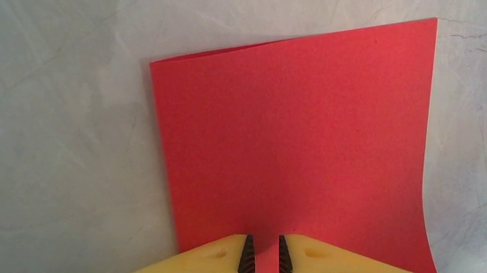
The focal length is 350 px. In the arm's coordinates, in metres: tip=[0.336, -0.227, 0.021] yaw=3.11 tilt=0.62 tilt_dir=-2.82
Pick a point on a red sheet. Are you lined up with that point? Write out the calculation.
Red sheet: pixel (294, 147)
Going straight down, the gripper lands at: (261, 248)
Offset right in the picture ≈ 0.009 m
Offset up in the picture ≈ 0.027 m
Picture right, in the arm's axes = (cos(yaw), sin(yaw)) = (cos(3.11), sin(3.11)) = (-1.000, 0.032)
Picture up, in the arm's axes = (-sin(yaw), cos(yaw)) = (-0.032, -1.000)
Move = offset right × picture right + offset up × picture up = 0.009 × (-1.000, 0.032) + 0.027 × (-0.032, -1.000) = (-0.010, -0.027) m
New position = tip + move = (0.336, -0.227) + (-0.010, -0.027) = (0.326, -0.254) m
Length of the move = √((-0.010)² + (-0.027)²) = 0.029 m
Lined up (within 0.02 m)? 0.029 ≥ 0.02, so no
